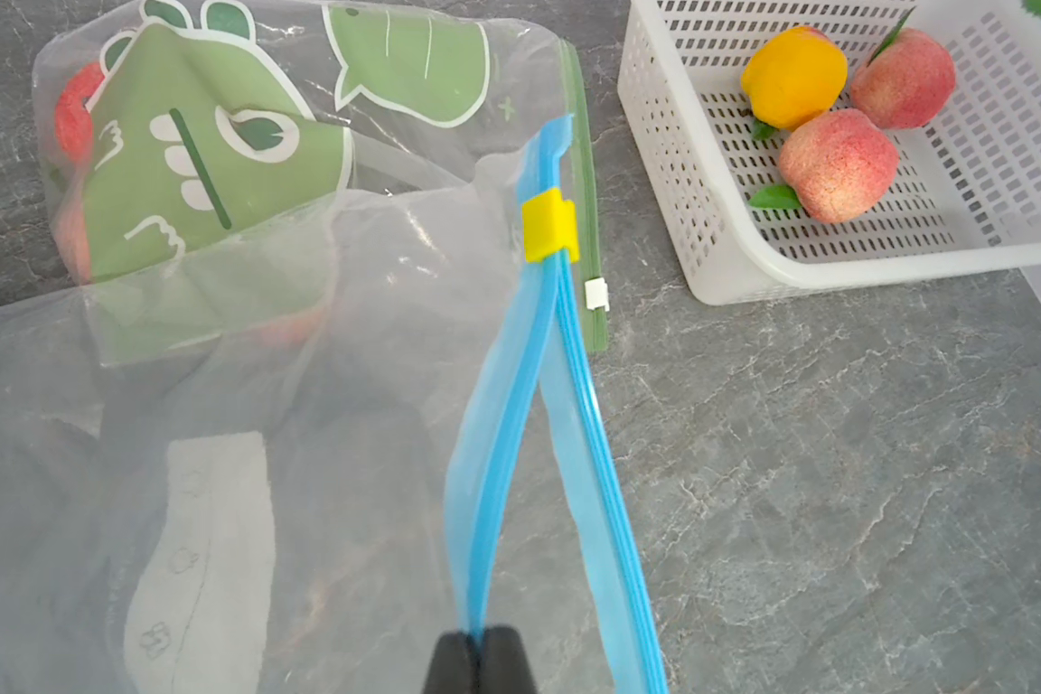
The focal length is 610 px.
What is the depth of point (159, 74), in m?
0.30
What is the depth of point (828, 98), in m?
0.47
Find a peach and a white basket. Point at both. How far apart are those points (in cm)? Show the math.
Peach: at (836, 157), depth ≈ 42.4 cm
White basket: at (1023, 183), depth ≈ 46.8 cm
Difference across the image ≈ 17.3 cm
Depth difference = 46.8 - 42.4 = 4.4 cm
Total distance = √(difference across the image² + depth difference²) = √(17.3² + 4.4²) = 17.9 cm
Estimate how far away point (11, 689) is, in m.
0.27
